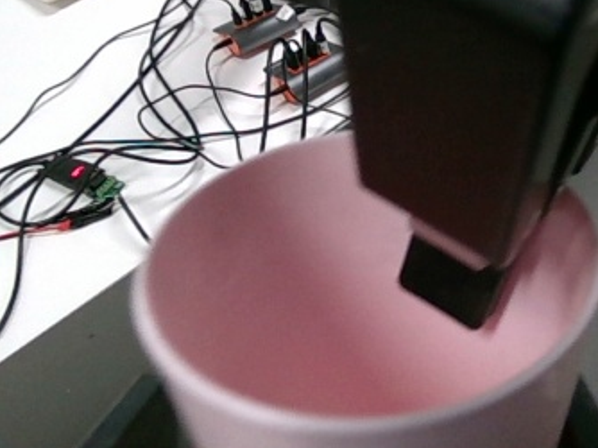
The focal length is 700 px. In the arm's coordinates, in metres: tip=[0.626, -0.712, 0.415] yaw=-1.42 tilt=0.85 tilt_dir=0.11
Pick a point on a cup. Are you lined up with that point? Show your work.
Cup: at (344, 439)
Where the gripper would land, going straight down: below the image
Offset right in the image: about 0.000 m
Offset up in the image: about -0.031 m (measured parallel to the ground, though from here the point appears above the landing spot)
Image right, in the arm's axes = (cos(yaw), sin(yaw)) = (cos(-1.42), sin(-1.42)) = (0.150, -0.989)
Image up, in the arm's axes = (-sin(yaw), cos(yaw)) = (0.989, 0.150)
Move = offset right * image right + offset up * image up = 0.000 * (0.150, -0.989) + (-0.031) * (0.989, 0.150) = (-0.031, -0.005) m
Goal = tip + move = (0.626, -0.712) + (-0.031, -0.005) = (0.595, -0.717) m
Length of the move = sqrt((-0.031)^2 + (-0.005)^2) = 0.031 m
Lined up (within 0.02 m)? 0.031 >= 0.02, so no
